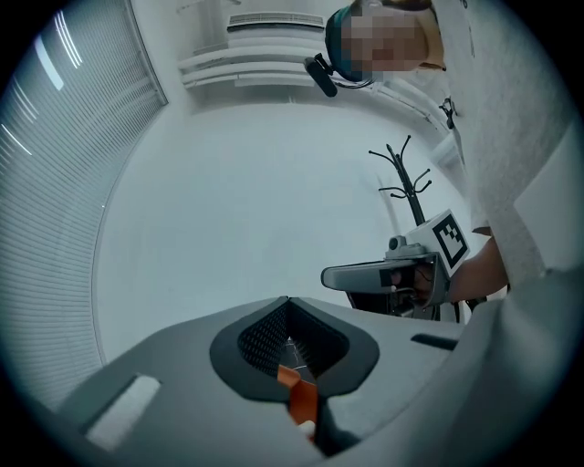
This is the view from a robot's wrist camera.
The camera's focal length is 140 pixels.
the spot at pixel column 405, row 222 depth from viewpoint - 0.787 meters
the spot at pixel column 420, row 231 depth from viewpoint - 0.138 meters
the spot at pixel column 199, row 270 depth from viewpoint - 0.625 meters
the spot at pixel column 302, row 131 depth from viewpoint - 0.974 meters
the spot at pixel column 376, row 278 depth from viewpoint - 0.124 meters
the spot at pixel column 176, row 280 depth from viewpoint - 0.596 meters
